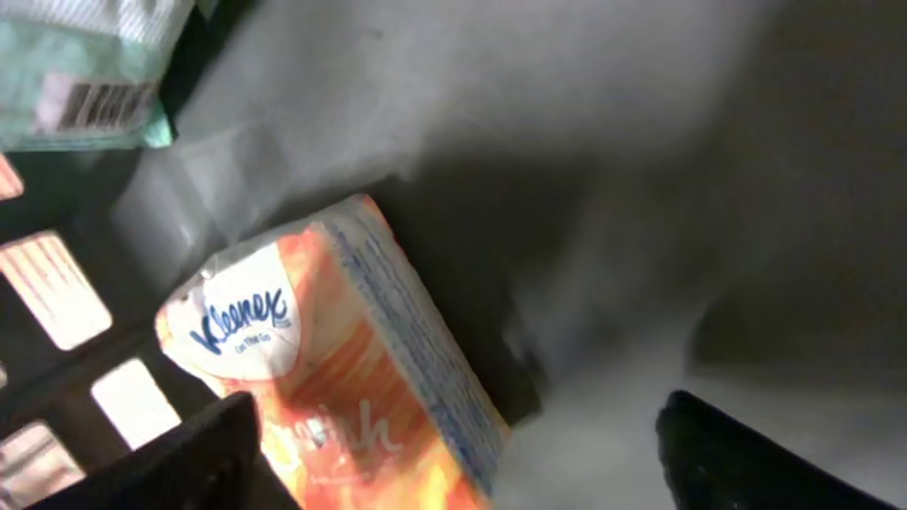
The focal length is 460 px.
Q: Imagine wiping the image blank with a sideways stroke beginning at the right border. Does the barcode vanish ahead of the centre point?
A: no
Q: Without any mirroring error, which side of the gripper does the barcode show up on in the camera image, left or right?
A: left
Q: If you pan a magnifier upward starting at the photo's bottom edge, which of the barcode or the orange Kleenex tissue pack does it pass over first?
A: the orange Kleenex tissue pack
